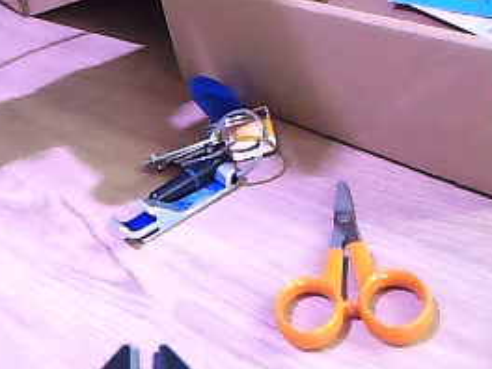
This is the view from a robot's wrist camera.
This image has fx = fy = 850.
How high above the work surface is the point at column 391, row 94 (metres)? It's 0.036 m up.
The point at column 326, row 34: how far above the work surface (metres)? Its height is 0.058 m.
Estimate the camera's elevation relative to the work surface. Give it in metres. It's 0.223 m up.
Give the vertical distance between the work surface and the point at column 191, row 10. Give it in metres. Its height is 0.051 m.
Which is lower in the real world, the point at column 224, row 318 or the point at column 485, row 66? The point at column 224, row 318 is lower.
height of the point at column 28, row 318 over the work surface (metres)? It's 0.000 m up.
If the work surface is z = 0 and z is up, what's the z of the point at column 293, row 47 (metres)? It's 0.046 m up.
